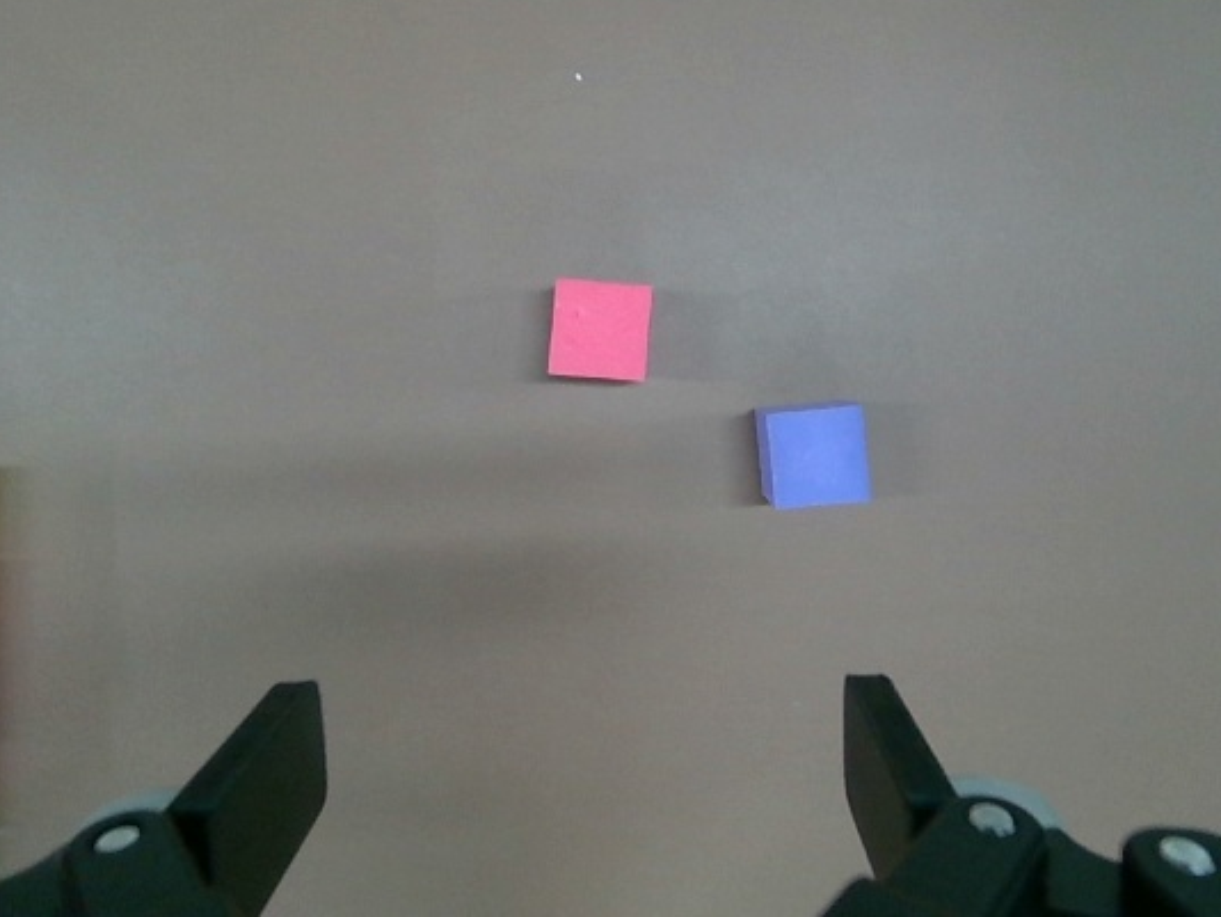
Which one, the pink block at (x=600, y=321) or the purple block at (x=812, y=447), is not the leftmost of the two? the purple block
Which way should the camera turn, left or right, for the purple block at (x=812, y=447) to still be visible after whatever is at the centre of the current view has left the frame? right
